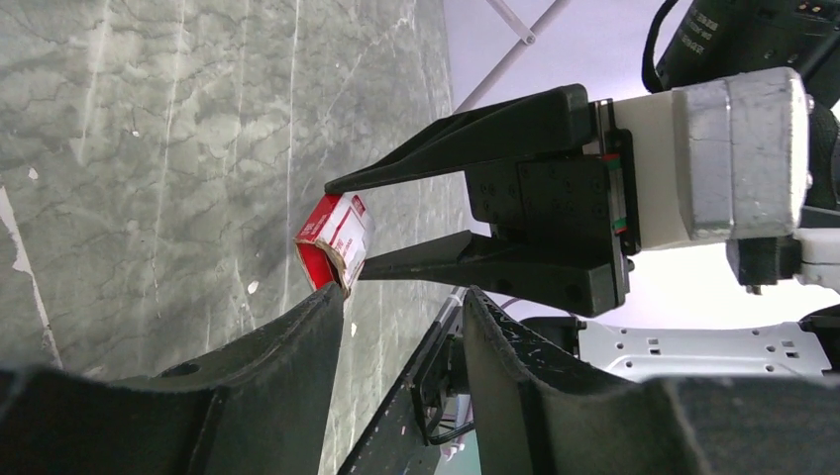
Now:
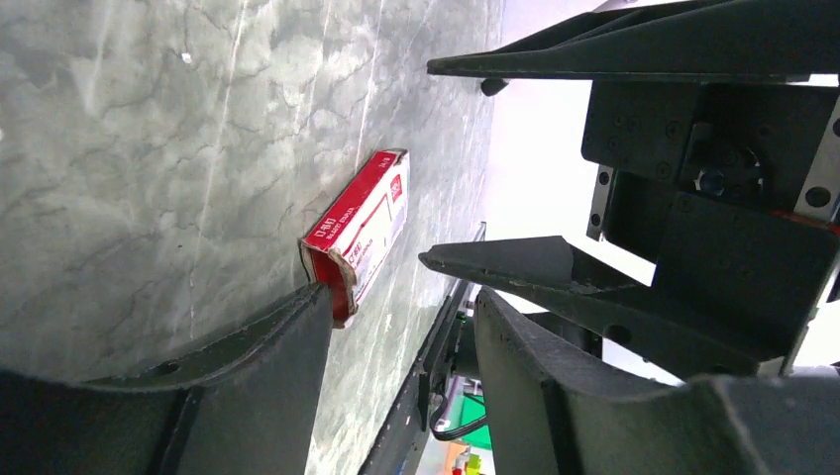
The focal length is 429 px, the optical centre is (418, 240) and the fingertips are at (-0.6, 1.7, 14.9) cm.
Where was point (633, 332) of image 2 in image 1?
[512, 281]
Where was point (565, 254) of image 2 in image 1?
[465, 240]
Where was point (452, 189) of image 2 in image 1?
[414, 223]
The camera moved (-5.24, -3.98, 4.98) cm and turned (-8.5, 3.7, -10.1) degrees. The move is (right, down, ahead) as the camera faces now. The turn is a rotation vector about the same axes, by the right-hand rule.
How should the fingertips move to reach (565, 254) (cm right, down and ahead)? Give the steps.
Same point in image 1: (465, 240)
Lens distortion: small
Without the rotation = (465, 240) rotated by (8.5, -3.7, 10.1) degrees = (442, 182)
Parallax in x = 442 - 565 = -123 px
Pixels from centre = 442 - 418 = 24 px
Depth = (focal length * move right - pixels from centre * move ahead) / parallax = (429 * (-5.24) - 24 * 4.98) / (-123) = (-2247.96 - 119.52) / (-123) = -2367.48 / (-123) = 19.2 cm
Right of the camera = (x - centre x) * depth / focal length = (565 - 418) * 19.2 / 429 = 6.6 cm
Down from the camera = (y - centre y) * depth / focal length = (254 - 240) * 19.2 / 429 = 0.6 cm
From the fingertips = (right, down, depth) - fingertips = (6.6, 0.6, 19.2) - (-0.6, 1.7, 14.9) = (7.2, -1.1, 4.3) cm
Between the fingers? no
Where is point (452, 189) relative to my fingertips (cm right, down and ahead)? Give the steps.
Same point in image 1: (414, 223)
Lens distortion: small
Without the rotation = (414, 223) rotated by (8.5, -3.7, 10.1) degrees = (395, 156)
Parallax in x = 395 - 452 = -57 px
Pixels from centre = 395 - 418 = -23 px
Depth = (focal length * move right - pixels from centre * move ahead) / parallax = (429 * (-5.24) - (-23) * 4.98) / (-57) = (-2247.96 - (-114.54)) / (-57) = -2133.42 / (-57) = 37.4 cm
Right of the camera = (x - centre x) * depth / focal length = (452 - 418) * 37.4 / 429 = 3.0 cm
Down from the camera = (y - centre y) * depth / focal length = (189 - 240) * 37.4 / 429 = -4.4 cm
From the fingertips = (right, down, depth) - fingertips = (3.0, -4.4, 37.4) - (-0.6, 1.7, 14.9) = (3.6, -6.1, 22.5) cm
Between the fingers? no
